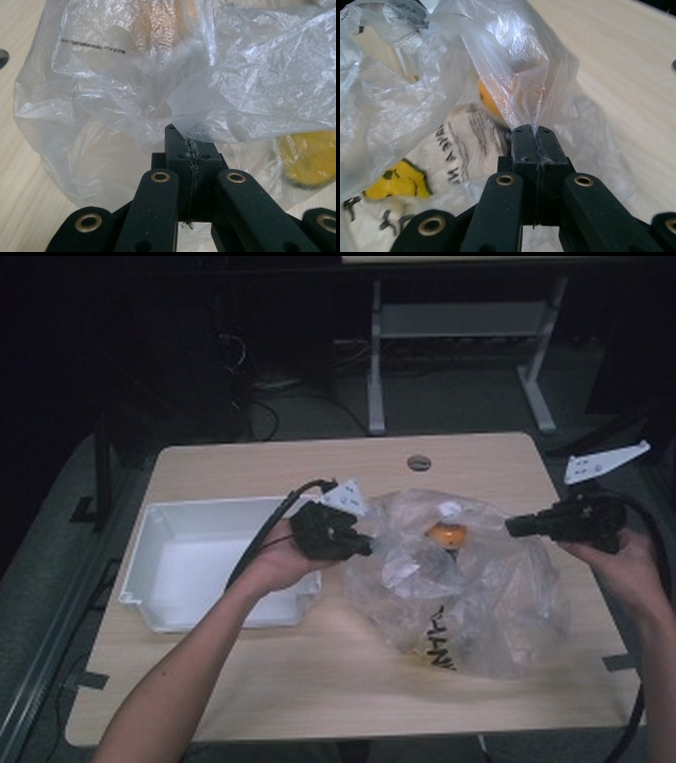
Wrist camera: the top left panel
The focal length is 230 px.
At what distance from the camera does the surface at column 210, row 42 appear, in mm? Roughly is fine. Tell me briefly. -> The surface at column 210, row 42 sits 153mm from the camera.
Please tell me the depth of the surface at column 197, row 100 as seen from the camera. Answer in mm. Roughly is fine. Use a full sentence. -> The surface at column 197, row 100 appears at a camera distance of 109mm.
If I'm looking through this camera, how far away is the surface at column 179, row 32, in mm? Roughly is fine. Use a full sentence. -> The distance from the camera to the surface at column 179, row 32 is 163mm.
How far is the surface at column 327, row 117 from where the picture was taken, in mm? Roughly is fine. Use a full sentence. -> Seen from the camera, the surface at column 327, row 117 lies at a depth of 105mm.
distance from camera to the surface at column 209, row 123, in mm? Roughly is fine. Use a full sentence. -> The scene depth at the surface at column 209, row 123 is 103mm.
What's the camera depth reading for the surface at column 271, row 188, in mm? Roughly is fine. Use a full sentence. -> Relative to the camera, the surface at column 271, row 188 sits at a depth of 200mm.
